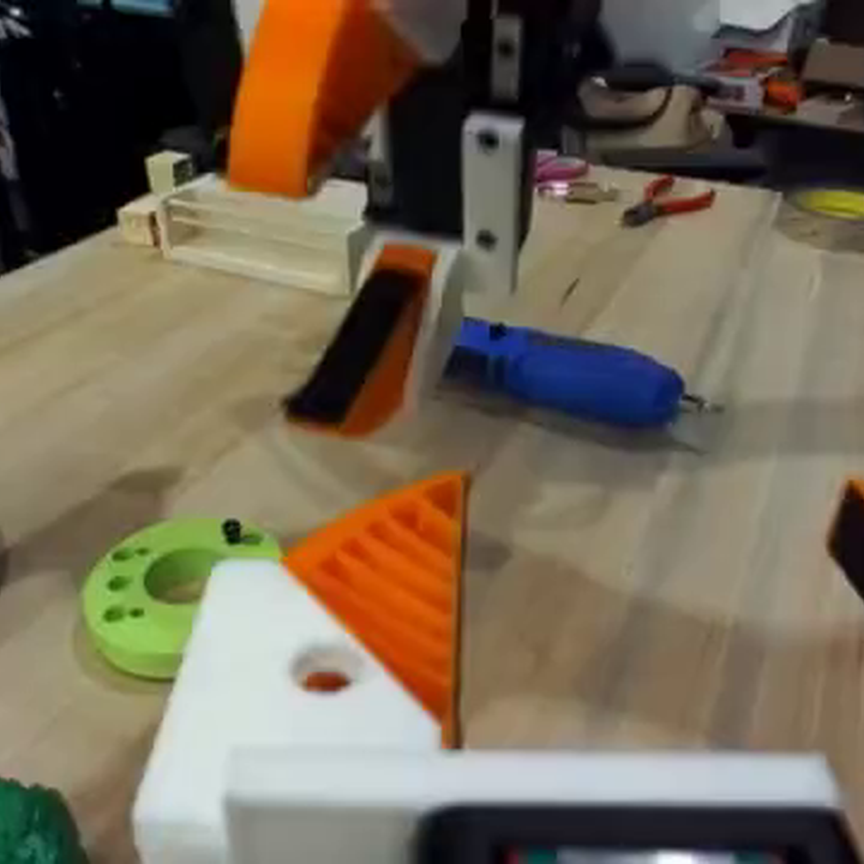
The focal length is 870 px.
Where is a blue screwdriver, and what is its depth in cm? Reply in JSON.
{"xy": [589, 380], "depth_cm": 50.7}
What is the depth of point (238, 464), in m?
0.490
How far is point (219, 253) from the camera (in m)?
0.719
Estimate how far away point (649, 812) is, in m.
0.099
